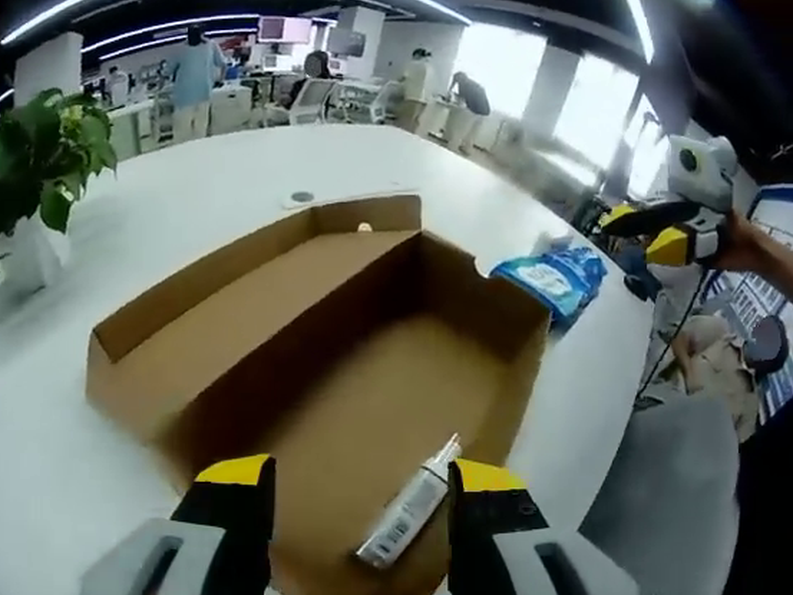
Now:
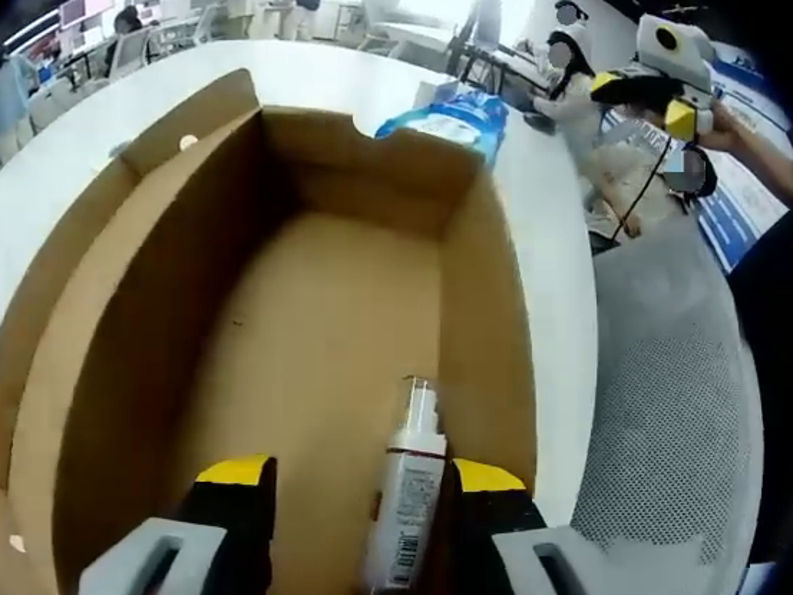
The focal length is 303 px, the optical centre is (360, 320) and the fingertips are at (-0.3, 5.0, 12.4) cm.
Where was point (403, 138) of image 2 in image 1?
[503, 283]
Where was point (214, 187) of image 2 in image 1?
[372, 275]
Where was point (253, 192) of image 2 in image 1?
[396, 284]
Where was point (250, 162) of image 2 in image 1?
[402, 264]
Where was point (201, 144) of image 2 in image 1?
[374, 236]
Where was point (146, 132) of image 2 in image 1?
[336, 205]
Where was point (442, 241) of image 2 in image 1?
[510, 362]
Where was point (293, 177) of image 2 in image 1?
[426, 284]
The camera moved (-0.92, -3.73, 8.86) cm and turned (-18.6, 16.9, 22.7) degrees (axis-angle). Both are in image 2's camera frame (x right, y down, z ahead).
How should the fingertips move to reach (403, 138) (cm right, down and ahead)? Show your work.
Match in image 1: (503, 283)
Lens distortion: too large to triangulate
Estimated depth ≈ 16.4 cm
Right of the camera ≈ 2.7 cm
Down from the camera ≈ -11.5 cm
From the fingertips = (right, down, depth) − fingertips = (2.7, -11.5, 16.4) − (-0.3, 5.0, 12.4) = (3.0, -16.5, 4.0) cm
Between the fingers? no
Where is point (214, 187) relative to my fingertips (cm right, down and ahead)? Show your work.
Match in image 1: (372, 275)
Lens distortion: too large to triangulate
Estimated depth ≈ 13.7 cm
Right of the camera ≈ -7.9 cm
Down from the camera ≈ -7.2 cm
From the fingertips = (right, down, depth) − fingertips = (-7.9, -7.2, 13.7) − (-0.3, 5.0, 12.4) = (-7.6, -12.2, 1.3) cm
Between the fingers? no
